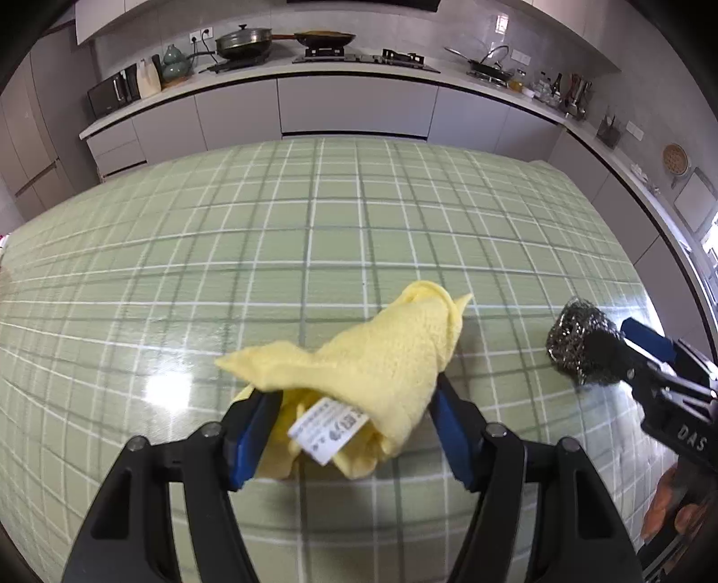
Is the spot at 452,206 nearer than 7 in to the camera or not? No
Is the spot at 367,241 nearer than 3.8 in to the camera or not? No
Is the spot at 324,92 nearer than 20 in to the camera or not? No
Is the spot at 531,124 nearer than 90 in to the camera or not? Yes
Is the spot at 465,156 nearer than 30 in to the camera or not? Yes
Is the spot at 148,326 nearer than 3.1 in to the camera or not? No
